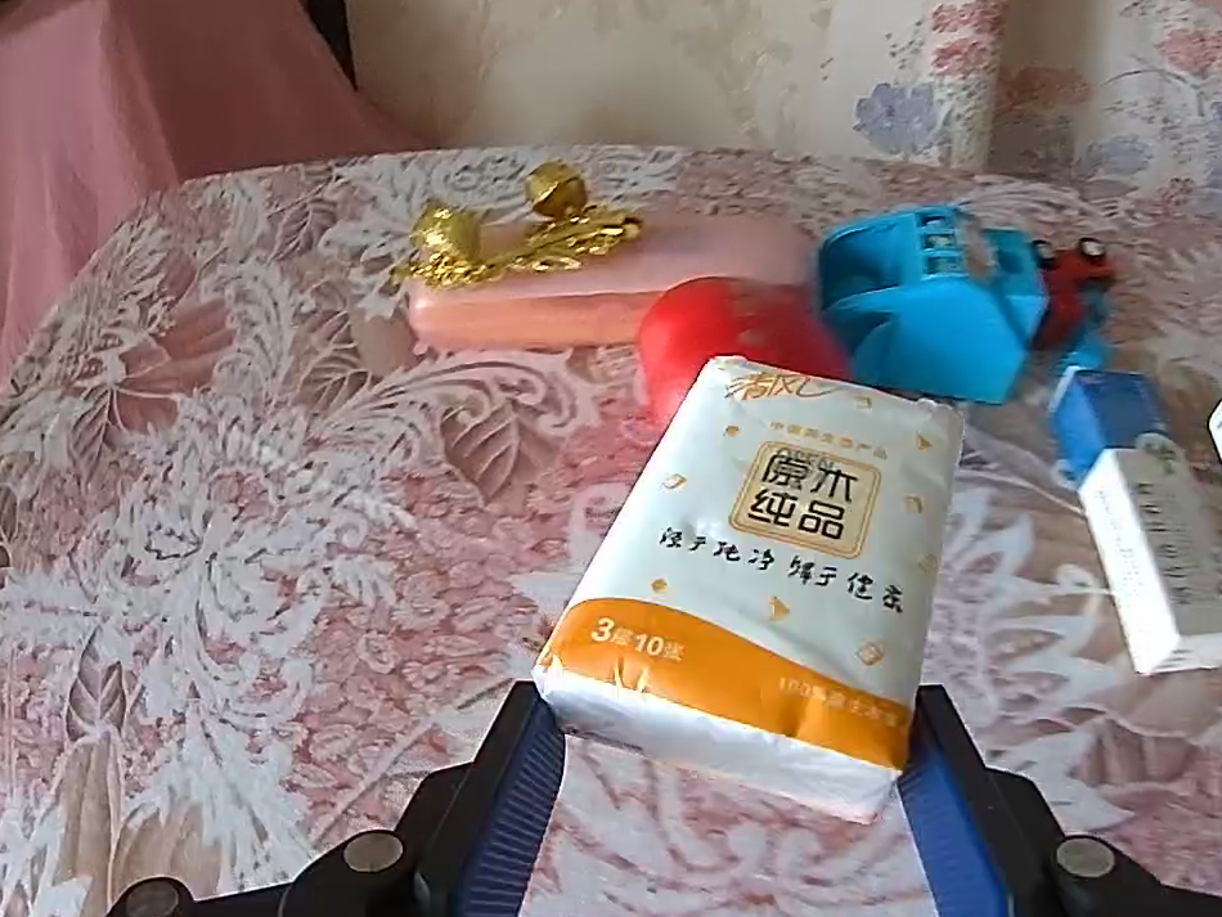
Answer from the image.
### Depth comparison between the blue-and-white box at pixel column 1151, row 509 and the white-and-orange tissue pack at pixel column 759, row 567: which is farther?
blue-and-white box

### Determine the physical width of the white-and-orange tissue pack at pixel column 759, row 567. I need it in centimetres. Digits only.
4.9

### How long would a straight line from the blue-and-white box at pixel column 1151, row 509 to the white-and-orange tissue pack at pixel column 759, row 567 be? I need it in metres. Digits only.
0.172

